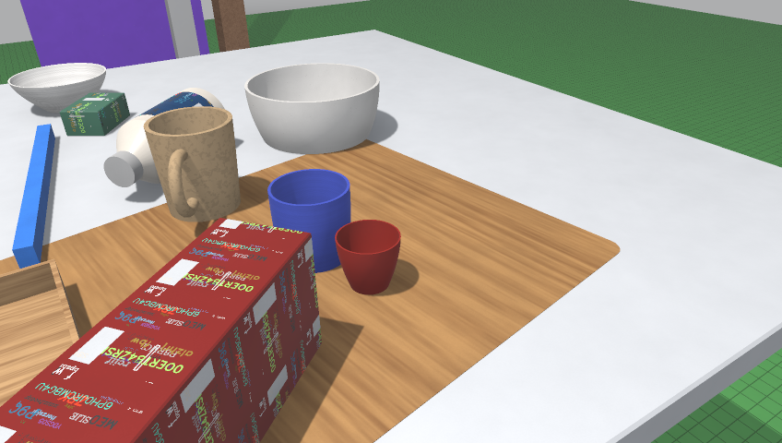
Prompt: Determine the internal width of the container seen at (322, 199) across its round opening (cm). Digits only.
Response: 5.6

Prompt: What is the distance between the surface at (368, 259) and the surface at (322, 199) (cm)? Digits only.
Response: 9.6

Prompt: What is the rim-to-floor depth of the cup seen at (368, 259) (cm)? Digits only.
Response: 3.1

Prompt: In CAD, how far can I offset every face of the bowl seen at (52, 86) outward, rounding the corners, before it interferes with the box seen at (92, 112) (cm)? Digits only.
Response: 1.1

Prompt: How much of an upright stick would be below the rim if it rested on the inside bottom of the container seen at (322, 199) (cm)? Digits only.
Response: 5.2

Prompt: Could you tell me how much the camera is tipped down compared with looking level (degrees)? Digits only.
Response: 30

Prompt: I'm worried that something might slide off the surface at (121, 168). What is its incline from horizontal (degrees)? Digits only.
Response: 90

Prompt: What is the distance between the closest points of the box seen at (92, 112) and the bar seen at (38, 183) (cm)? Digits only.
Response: 1.2

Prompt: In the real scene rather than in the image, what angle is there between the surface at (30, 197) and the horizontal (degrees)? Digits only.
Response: 0

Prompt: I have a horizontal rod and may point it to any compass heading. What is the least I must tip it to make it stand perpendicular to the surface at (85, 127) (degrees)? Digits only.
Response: 0

